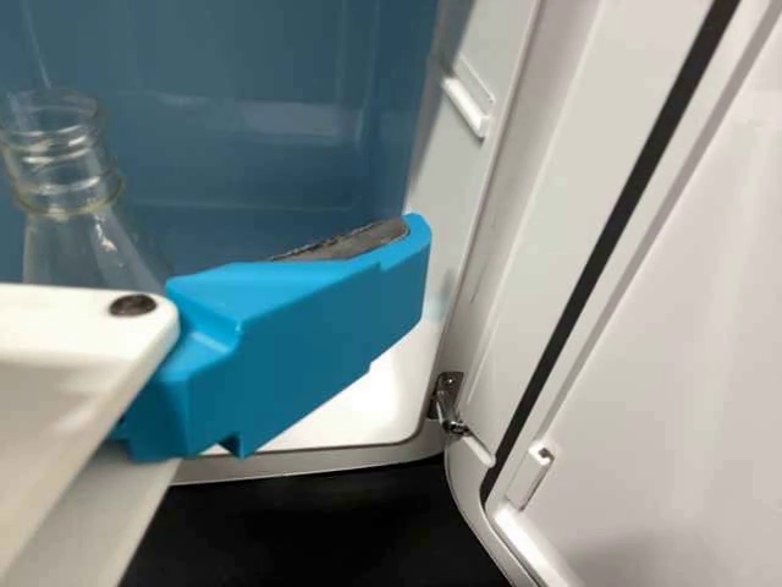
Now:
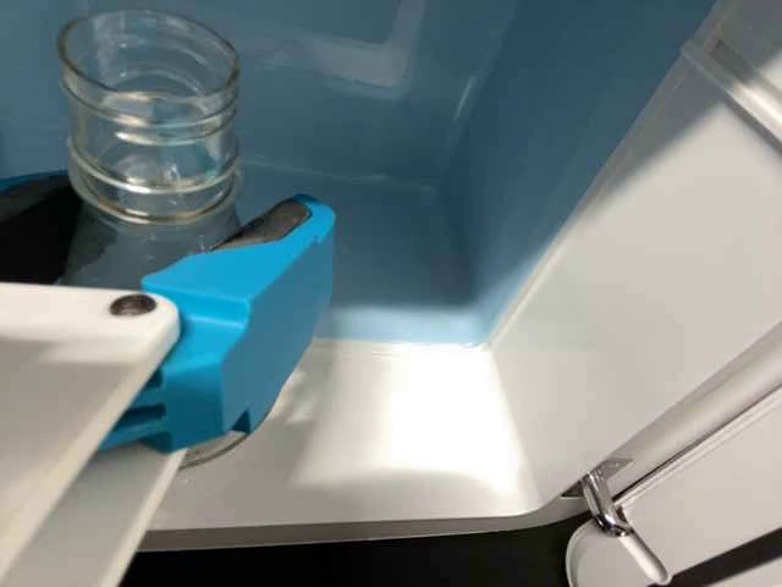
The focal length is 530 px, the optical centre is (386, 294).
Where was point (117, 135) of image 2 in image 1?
[28, 159]
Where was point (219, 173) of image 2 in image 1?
[99, 178]
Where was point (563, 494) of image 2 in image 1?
[427, 415]
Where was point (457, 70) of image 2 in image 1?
[349, 112]
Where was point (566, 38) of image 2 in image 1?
[399, 75]
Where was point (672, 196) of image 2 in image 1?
[439, 168]
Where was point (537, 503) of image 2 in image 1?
[411, 427]
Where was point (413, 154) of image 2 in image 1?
[333, 183]
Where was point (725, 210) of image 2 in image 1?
[455, 169]
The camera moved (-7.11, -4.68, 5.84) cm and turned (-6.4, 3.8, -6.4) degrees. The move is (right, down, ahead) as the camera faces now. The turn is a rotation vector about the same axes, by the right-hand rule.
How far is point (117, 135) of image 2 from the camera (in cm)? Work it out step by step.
Match in image 1: (28, 159)
Lens distortion: small
Corrected for the turn = (28, 159) rotated by (6.4, -3.8, 6.4) degrees = (-19, 40)
Parallax in x = -19 − 117 = -136 px
Pixels from centre = -19 − 386 = -405 px
Depth = (focal length × move right − pixels from centre × move ahead) ÷ parallax = (530 × (-7.11) − (-405) × 5.84) ÷ (-136) = (-3768.3 − (-2365.2)) ÷ (-136) = -1403.1 ÷ (-136) = 10.3 cm
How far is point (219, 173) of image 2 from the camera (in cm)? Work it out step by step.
Match in image 1: (99, 178)
Lens distortion: small
Corrected for the turn = (99, 178) rotated by (6.4, -3.8, 6.4) degrees = (60, 72)
Parallax in x = 60 − 219 = -159 px
Pixels from centre = 60 − 386 = -326 px
Depth = (focal length × move right − pixels from centre × move ahead) ÷ parallax = (530 × (-7.11) − (-326) × 5.84) ÷ (-159) = (-3768.3 − (-1903.84)) ÷ (-159) = -1864.46 ÷ (-159) = 11.7 cm
